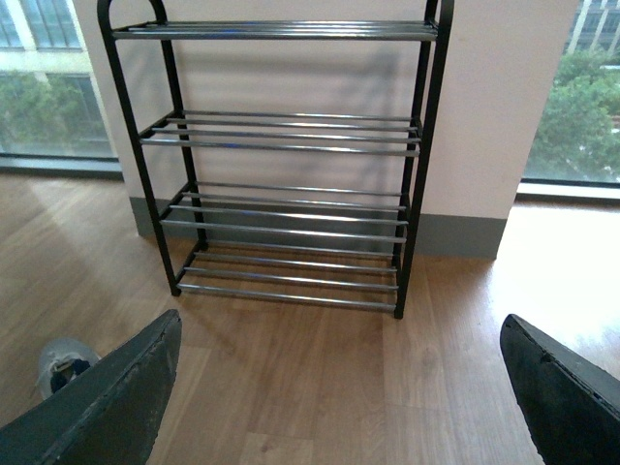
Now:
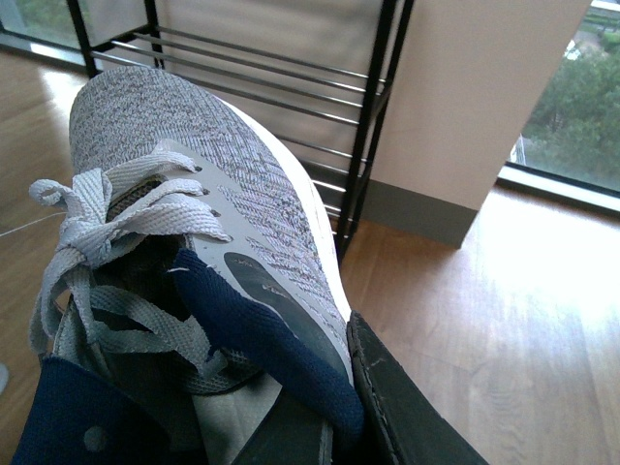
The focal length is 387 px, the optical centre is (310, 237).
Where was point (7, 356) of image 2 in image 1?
out of view
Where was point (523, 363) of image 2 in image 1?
hidden
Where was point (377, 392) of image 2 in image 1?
on the gripper
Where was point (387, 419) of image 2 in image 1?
on the gripper
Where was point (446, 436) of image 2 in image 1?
on the gripper
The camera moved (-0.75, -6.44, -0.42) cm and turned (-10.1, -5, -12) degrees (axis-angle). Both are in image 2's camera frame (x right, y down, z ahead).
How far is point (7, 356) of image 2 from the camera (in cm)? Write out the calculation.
In image 1: out of view, so can't triangulate
Depth by eye ≈ 59.6 cm
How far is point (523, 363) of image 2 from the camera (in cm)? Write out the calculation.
In image 1: hidden, so can't triangulate
Depth by eye ≈ 70.7 cm
